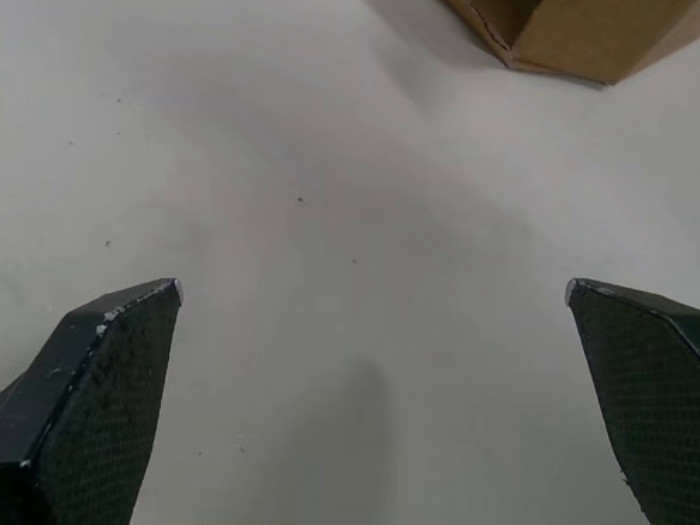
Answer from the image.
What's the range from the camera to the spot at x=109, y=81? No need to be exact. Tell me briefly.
It's roughly 13 centimetres from the lens.
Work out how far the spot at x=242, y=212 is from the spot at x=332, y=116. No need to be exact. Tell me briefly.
Close to 4 centimetres.
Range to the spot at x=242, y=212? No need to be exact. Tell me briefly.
I'd estimate 13 centimetres.
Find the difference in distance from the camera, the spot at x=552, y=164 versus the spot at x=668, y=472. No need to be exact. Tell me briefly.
Just about 9 centimetres.
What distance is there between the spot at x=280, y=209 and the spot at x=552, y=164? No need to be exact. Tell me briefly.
~8 centimetres
